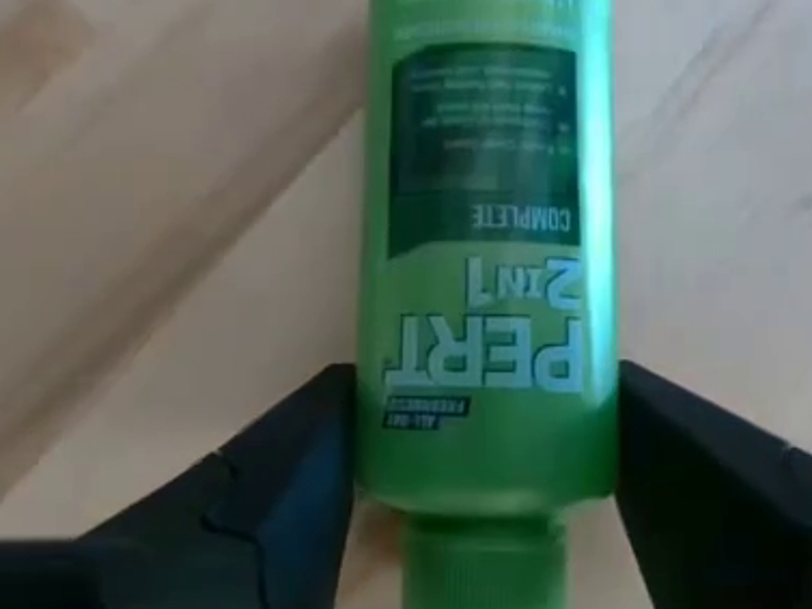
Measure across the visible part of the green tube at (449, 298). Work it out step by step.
Actual size ≈ 3.3 cm
Opposite edges: (360, 298), (614, 298)
Size in the image = 614 − 360 = 254 px
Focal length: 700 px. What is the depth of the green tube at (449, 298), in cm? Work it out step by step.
Depth = focal length × actual size ÷ size in the image = 700 × 3.3 ÷ 254 = 9.1 cm
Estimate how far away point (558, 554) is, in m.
0.088
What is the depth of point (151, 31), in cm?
11.5
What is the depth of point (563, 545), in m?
0.089
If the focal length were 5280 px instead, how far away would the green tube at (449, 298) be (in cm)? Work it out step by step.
Depth = focal length × actual size ÷ size in the image = 5280 × 3.3 ÷ 254 = 68.6 cm
